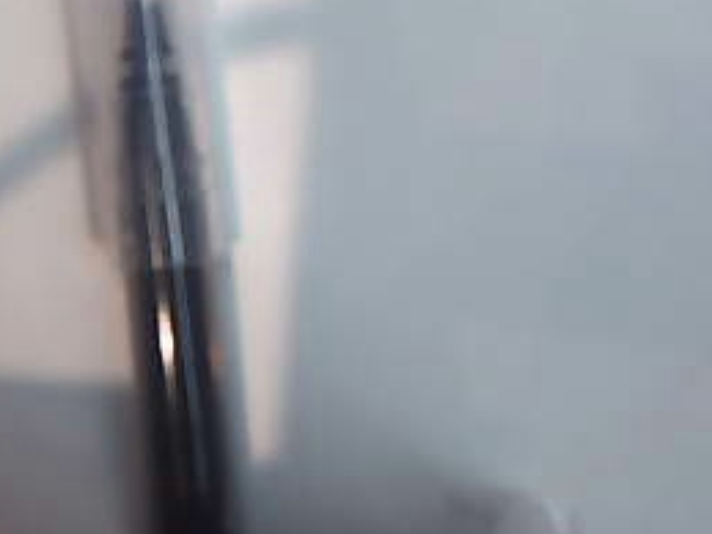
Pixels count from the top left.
Tell me how far into the scene the point at x=683, y=158 sits, measured from the camera.
Answer:
4.6 in
what's the real distance the point at x=600, y=477 to the point at x=251, y=521
Answer:
1.4 in
the depth at the point at x=413, y=72?
Answer:
4.7 in
is the point at x=317, y=1 closer than 10 in to the camera
Answer:
Yes
Please report the distance between the lens and the point at x=251, y=521.
Answer:
5.0 in
Tell me the distance between the camera and the point at x=600, y=477.
Answer:
4.8 in
